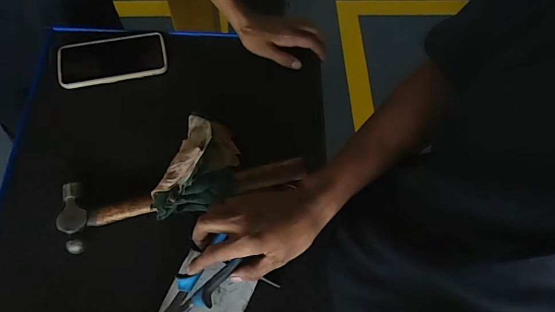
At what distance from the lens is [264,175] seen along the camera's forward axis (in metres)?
0.522

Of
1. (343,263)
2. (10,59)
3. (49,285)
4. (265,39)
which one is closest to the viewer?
(343,263)

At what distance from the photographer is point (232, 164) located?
0.546 meters

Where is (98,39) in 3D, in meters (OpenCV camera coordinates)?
(-0.296, -0.192, 0.617)

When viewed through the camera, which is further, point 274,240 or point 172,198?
point 172,198

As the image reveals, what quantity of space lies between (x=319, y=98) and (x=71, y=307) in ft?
1.638

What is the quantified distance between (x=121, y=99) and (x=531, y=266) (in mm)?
647

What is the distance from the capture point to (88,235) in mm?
491

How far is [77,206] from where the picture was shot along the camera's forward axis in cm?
49.1

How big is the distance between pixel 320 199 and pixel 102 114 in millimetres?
452

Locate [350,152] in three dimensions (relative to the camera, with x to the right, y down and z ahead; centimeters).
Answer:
(8.8, -0.4, 44.7)

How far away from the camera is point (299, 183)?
53.1 cm

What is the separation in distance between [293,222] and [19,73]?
66.3cm

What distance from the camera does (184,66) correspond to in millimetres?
638

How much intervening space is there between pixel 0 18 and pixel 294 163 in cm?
57.0

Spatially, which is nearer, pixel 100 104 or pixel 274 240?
pixel 274 240

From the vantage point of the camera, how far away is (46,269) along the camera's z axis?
47.7cm

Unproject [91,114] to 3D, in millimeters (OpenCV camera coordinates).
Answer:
(-334, -75, 670)

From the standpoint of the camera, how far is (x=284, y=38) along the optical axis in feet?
2.011

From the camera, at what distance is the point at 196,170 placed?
495mm

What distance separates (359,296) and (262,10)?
1.056m

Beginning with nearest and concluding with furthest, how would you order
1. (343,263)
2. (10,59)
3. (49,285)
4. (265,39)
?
(343,263), (49,285), (265,39), (10,59)

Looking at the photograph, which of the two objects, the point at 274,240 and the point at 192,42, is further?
the point at 192,42
